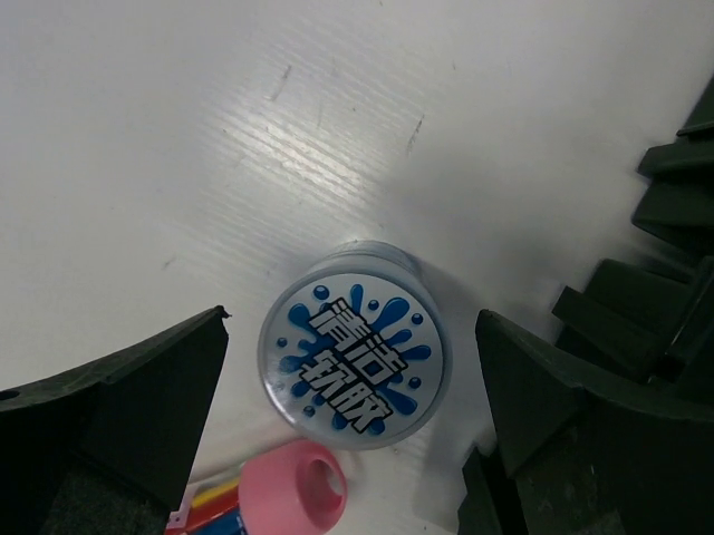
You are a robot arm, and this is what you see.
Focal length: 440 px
Give the depth of the spot at pixel (106, 322) relative to the camera. (in mm) Roughly is fine. -> 219
For this image, is the camera closer to the spot at pixel (322, 171) or not, when compared with the spot at pixel (95, 399)? -> no
How do the spot at pixel (314, 140) and the spot at pixel (571, 465) compare, which is closer to the camera? -> spot at pixel (571, 465)
So how far is the spot at pixel (106, 322) from the spot at pixel (314, 140) (mm)? Roughly is fine. -> 139
The spot at pixel (194, 466) or the spot at pixel (312, 21): which one is nearer the camera? -> spot at pixel (312, 21)
